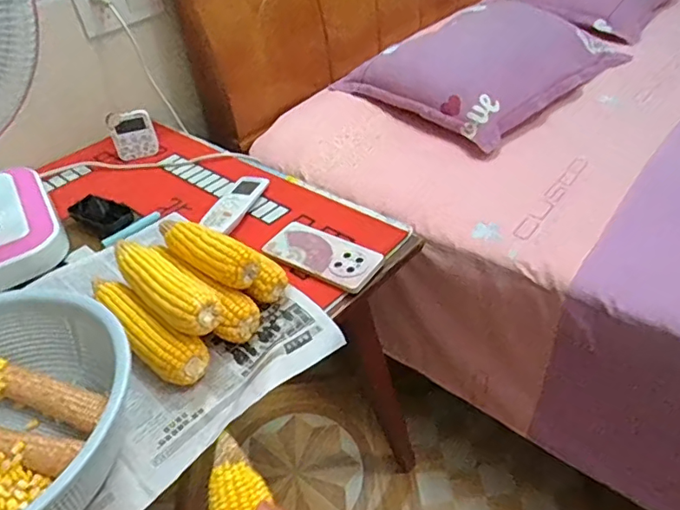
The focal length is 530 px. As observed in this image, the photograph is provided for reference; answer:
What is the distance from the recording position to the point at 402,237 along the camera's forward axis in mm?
743

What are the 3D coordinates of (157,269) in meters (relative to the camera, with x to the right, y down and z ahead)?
(-0.208, 0.016, 0.599)

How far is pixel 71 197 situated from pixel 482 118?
0.767 meters

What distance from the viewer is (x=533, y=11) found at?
1.237 m

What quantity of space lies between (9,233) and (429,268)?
2.106ft

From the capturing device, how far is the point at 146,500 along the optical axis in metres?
0.477

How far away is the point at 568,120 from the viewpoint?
109.9 cm

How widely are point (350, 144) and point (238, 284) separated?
21.81 inches

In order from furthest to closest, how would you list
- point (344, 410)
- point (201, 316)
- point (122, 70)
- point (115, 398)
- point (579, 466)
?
point (344, 410) > point (122, 70) > point (579, 466) > point (201, 316) > point (115, 398)

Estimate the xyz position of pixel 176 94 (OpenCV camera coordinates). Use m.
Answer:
(-0.354, -0.349, 1.138)

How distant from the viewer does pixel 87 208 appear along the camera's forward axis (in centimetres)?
82.7

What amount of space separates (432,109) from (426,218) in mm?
304

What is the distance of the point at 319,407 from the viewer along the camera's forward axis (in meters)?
1.257

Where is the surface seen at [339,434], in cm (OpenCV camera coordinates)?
(-0.1, 41.0, 120.4)

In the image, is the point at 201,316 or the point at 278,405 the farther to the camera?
the point at 278,405

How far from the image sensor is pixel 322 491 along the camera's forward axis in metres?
1.092

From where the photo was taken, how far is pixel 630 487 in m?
0.849

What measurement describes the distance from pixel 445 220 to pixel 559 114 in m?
0.421

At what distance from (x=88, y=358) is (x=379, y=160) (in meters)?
0.645

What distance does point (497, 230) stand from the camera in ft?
2.825

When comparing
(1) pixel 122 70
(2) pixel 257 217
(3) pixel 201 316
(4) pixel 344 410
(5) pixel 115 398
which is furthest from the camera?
(4) pixel 344 410

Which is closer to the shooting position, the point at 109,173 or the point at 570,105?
the point at 109,173

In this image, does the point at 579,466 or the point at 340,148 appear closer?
the point at 579,466
